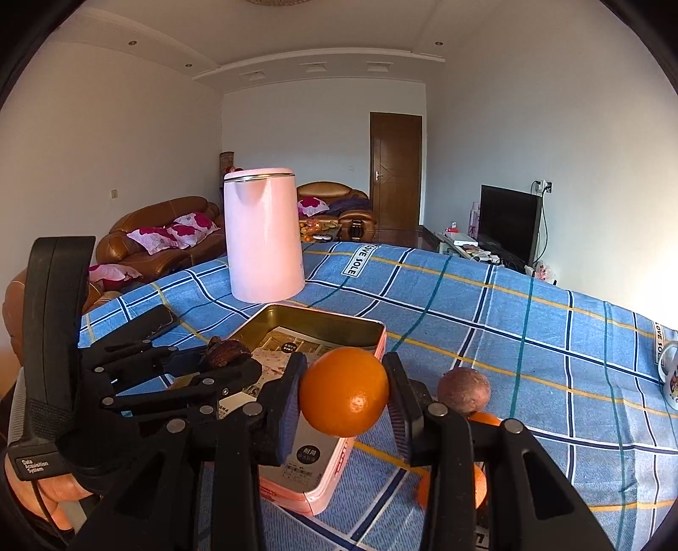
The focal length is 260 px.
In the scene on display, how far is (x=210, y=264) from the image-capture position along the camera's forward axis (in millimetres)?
496

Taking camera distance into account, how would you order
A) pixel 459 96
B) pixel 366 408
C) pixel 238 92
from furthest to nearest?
pixel 238 92 → pixel 459 96 → pixel 366 408

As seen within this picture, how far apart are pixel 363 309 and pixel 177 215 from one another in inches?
116.88

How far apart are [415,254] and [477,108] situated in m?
2.583

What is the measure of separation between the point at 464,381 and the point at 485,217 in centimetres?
203.5

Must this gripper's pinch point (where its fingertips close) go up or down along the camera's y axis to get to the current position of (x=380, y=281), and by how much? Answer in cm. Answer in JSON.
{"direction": "up", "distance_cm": 5.5}

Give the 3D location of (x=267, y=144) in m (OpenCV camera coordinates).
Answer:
(-1.240, -2.450, 3.718)

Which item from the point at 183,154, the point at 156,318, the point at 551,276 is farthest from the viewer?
the point at 183,154

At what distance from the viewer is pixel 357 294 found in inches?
17.01

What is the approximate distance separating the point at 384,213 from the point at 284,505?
4.471 m

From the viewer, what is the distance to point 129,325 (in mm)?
312

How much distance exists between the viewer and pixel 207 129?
3.168 metres

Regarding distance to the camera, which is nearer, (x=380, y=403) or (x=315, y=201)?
(x=380, y=403)

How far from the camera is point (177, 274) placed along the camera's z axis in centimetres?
43.3

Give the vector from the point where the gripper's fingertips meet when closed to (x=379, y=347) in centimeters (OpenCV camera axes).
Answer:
(3.5, 1.6, 11.3)

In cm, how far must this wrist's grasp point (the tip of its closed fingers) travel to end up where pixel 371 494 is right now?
11.3

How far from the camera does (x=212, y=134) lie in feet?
10.956

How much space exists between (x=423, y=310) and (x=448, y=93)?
3.539 meters

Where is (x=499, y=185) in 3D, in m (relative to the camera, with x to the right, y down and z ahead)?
(1.340, -0.910, 1.789)

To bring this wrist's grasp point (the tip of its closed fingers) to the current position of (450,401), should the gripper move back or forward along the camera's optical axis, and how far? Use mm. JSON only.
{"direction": "forward", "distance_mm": 68}

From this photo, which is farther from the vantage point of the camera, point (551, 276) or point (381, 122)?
point (381, 122)

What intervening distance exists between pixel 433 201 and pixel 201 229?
3.225 m

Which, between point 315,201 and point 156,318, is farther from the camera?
point 315,201

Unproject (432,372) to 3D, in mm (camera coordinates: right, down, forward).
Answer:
(100, 89, 266)

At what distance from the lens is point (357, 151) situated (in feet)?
12.497

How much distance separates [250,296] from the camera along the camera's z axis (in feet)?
1.368

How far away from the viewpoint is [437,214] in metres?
3.508
